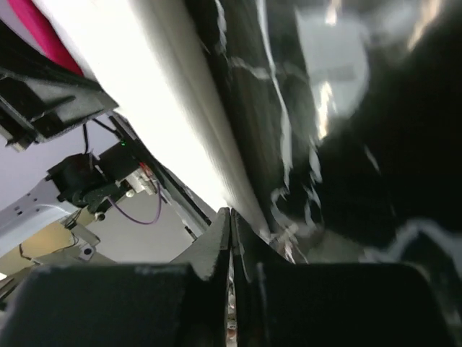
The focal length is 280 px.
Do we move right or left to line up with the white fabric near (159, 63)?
left
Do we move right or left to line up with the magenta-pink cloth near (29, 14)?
left
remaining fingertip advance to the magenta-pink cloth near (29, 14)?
13 in
